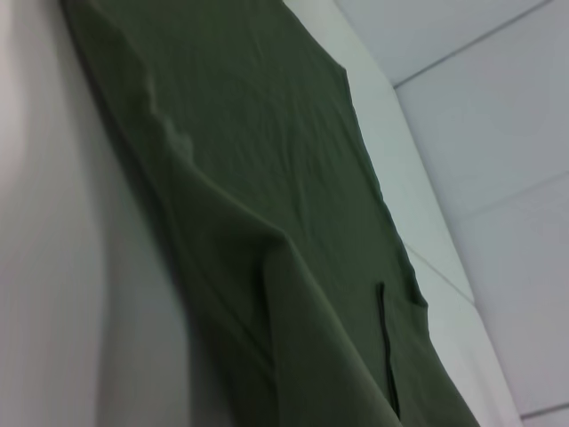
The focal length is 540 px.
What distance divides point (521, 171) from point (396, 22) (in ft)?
1.26

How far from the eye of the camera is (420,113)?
1210mm

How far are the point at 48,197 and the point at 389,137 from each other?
2.598 feet

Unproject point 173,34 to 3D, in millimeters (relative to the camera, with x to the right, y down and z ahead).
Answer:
(-75, -132, 393)

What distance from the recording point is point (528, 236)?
3.234ft

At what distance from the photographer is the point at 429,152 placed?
3.807 feet

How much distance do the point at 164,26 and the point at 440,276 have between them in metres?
0.60

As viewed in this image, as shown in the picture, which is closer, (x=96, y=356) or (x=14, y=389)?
(x=14, y=389)

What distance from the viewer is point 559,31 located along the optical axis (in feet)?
3.61

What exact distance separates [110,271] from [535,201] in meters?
0.94

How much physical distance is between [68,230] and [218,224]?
8.3cm

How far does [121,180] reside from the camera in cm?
27.7

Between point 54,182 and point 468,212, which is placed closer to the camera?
point 54,182

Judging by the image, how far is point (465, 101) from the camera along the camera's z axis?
115.9 centimetres

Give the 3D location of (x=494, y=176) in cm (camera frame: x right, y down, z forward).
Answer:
(42.2, -7.9, 106.4)

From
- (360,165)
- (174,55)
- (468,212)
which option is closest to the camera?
(174,55)

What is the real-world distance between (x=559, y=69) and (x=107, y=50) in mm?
1020

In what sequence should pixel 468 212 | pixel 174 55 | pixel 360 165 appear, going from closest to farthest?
pixel 174 55 → pixel 360 165 → pixel 468 212

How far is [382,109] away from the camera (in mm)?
1013

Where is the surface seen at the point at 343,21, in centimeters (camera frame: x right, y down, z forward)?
(12.6, -37.7, 105.0)

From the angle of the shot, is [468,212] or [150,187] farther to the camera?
[468,212]

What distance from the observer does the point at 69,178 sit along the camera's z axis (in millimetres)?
247

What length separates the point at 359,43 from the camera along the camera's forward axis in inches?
43.47
